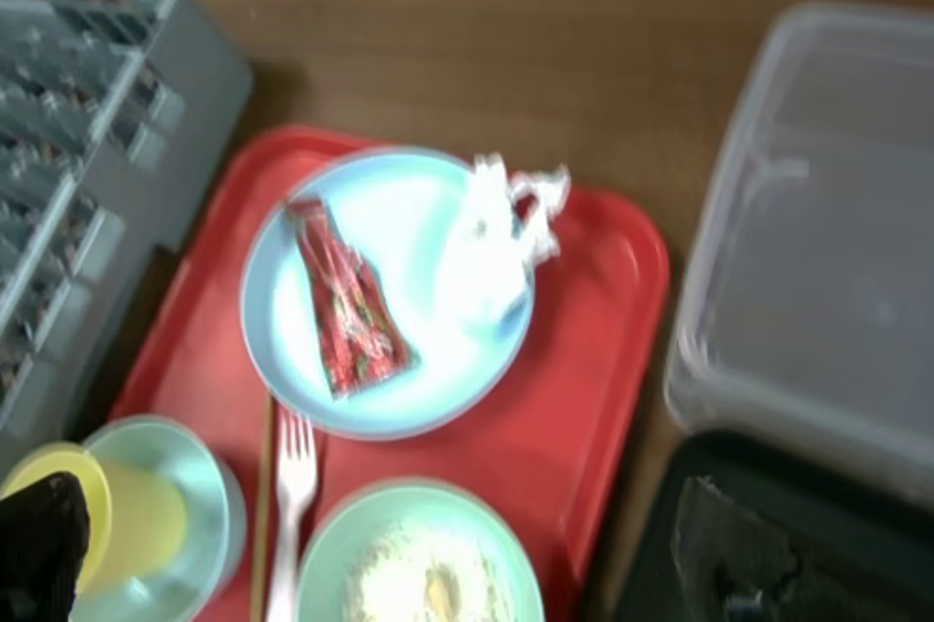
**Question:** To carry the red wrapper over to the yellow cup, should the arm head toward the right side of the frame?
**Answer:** No

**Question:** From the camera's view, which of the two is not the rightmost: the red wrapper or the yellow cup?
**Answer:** The yellow cup

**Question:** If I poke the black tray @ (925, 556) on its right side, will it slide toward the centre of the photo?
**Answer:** Yes

